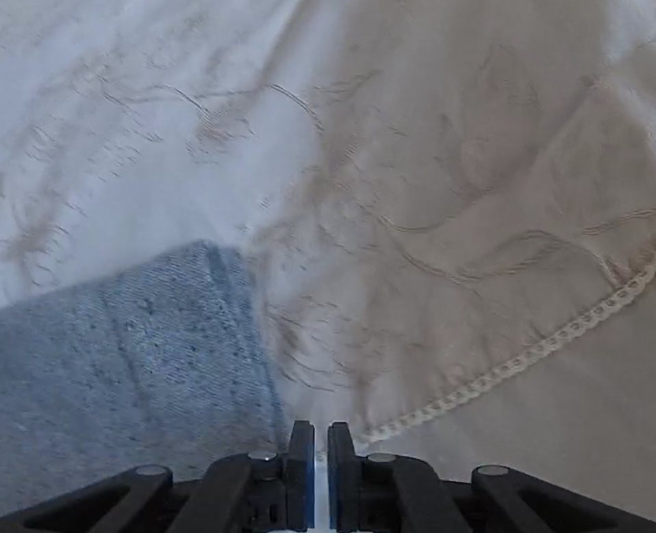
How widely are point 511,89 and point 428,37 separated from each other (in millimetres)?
65

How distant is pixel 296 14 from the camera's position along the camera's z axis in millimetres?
315

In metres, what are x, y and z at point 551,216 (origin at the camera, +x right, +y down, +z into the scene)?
(0.077, -0.018, 0.164)

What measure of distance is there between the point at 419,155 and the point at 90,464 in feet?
0.657

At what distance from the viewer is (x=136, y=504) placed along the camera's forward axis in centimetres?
7.3

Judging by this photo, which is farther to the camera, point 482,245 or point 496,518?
point 482,245

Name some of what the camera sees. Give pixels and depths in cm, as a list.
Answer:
- pants (67, 379): 21.9 cm

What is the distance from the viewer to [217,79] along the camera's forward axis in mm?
309

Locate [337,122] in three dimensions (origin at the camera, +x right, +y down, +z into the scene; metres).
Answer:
(0.005, -0.074, 0.257)

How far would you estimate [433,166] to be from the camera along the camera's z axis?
21.5 cm

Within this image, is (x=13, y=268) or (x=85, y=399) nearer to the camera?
(x=85, y=399)

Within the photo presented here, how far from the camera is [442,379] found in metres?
0.173

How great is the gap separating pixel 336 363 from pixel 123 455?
0.100 meters

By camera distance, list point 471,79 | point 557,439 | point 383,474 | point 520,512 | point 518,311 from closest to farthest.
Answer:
point 520,512 < point 383,474 < point 557,439 < point 518,311 < point 471,79

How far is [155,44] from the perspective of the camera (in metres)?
0.351

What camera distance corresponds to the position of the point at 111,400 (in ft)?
0.684

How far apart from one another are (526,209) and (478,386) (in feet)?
0.216

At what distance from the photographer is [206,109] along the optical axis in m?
0.298
